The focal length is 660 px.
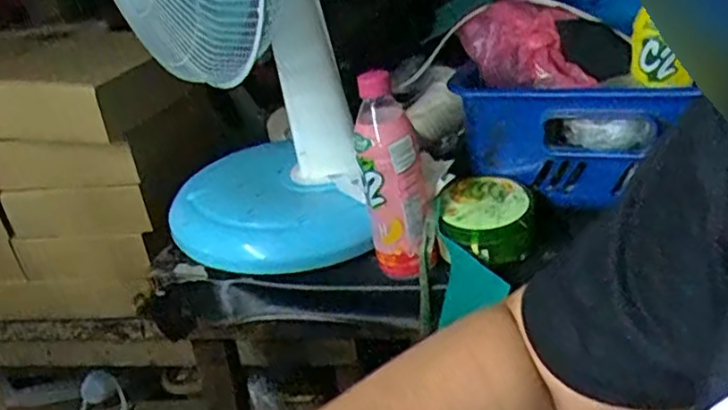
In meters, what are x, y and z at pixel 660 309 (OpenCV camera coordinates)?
(0.124, 0.043, 0.274)

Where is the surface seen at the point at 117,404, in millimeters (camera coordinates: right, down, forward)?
(-438, 354, 1170)

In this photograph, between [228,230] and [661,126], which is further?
[228,230]

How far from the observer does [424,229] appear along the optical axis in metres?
0.65

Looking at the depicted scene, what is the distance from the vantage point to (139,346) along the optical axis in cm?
103.3

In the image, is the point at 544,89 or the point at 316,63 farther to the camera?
the point at 316,63

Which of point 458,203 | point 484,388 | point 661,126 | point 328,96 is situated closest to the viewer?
point 484,388

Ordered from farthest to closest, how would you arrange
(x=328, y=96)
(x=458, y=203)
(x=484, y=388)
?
(x=328, y=96) → (x=458, y=203) → (x=484, y=388)

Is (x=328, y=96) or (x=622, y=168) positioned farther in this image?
(x=328, y=96)

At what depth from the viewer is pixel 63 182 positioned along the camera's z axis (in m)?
0.88

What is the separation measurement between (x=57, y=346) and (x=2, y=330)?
9.4cm

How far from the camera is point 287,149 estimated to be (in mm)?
869

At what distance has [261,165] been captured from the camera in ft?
2.70

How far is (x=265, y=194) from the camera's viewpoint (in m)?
0.76

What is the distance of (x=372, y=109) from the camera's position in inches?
23.75

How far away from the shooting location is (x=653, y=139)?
607mm

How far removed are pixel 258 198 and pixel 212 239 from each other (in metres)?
0.07

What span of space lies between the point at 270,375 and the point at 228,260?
39.6 centimetres

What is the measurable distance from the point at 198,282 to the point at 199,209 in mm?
86

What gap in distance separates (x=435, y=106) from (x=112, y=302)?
0.57 meters

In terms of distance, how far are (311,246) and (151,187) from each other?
318 millimetres

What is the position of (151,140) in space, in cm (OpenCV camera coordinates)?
(-29.5, -8.9, 91.4)

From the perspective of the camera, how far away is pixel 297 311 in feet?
2.30
